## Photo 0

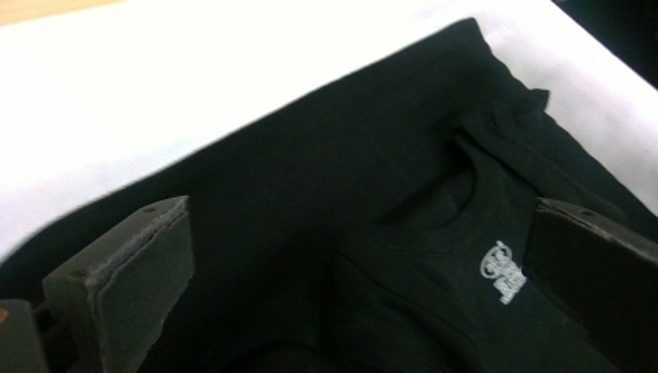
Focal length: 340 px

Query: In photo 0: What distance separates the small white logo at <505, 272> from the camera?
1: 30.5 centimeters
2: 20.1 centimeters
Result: 2
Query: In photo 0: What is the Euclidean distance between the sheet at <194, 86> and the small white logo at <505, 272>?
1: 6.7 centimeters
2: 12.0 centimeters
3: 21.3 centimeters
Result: 3
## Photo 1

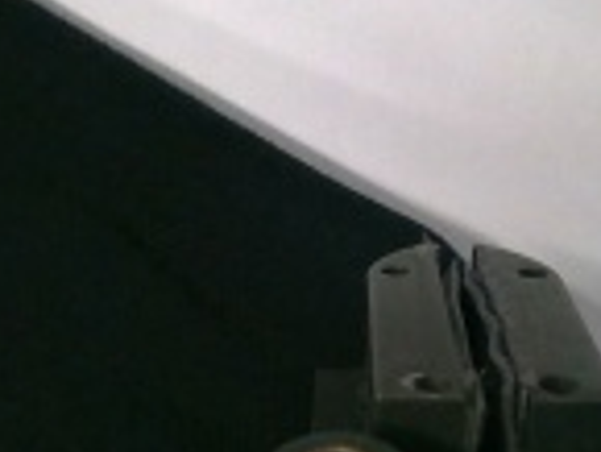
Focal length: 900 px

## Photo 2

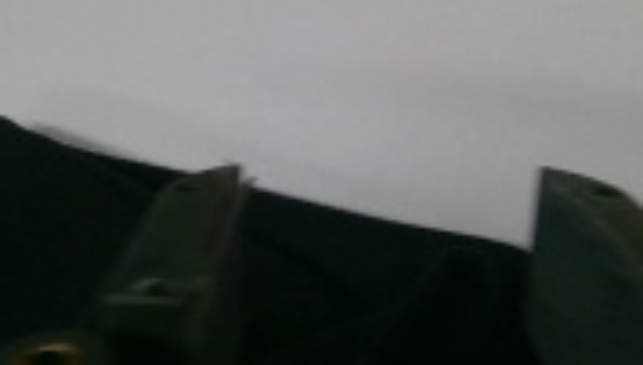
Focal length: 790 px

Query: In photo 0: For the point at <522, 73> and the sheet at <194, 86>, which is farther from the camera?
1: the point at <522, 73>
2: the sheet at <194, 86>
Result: 1
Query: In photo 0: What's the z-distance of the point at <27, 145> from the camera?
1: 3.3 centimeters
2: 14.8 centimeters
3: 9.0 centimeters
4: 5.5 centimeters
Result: 2
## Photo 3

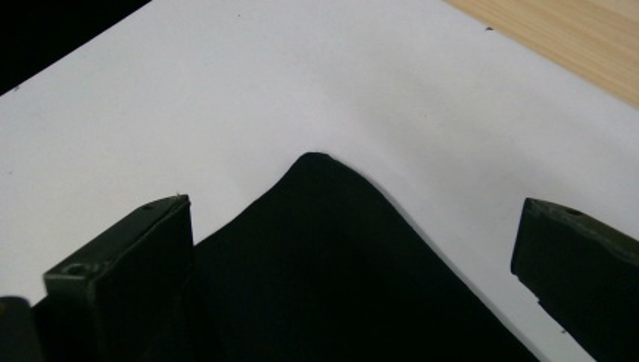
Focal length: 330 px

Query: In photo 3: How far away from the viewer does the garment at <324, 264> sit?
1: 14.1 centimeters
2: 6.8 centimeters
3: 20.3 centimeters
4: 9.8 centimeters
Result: 1
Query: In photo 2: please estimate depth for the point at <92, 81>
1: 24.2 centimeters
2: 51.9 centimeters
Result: 1
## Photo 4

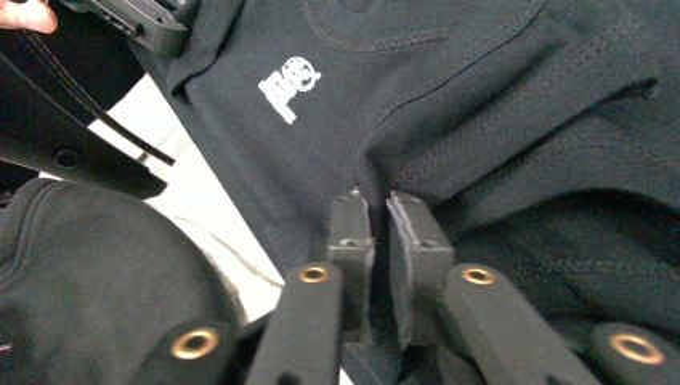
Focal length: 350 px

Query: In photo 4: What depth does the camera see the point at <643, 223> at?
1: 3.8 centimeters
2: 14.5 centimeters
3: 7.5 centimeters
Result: 3
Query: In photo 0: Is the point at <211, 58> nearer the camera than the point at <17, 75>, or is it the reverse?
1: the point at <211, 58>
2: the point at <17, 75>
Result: 2
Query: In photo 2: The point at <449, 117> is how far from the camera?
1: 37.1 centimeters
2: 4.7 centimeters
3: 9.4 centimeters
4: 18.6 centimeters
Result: 4
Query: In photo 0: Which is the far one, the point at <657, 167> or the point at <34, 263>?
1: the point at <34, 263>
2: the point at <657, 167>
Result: 2
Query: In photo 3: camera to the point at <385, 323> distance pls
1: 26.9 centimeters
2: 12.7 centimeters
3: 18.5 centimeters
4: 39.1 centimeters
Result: 2
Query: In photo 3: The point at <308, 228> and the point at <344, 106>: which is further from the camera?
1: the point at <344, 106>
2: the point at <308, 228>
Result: 1
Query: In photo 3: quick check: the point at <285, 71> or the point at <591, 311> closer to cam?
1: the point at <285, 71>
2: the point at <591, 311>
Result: 2
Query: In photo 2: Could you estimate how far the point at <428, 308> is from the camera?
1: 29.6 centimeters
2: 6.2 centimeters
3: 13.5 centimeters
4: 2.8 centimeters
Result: 3
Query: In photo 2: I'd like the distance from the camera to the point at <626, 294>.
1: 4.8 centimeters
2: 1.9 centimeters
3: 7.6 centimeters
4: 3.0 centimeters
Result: 3
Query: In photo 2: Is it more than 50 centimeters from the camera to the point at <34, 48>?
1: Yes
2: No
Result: 2
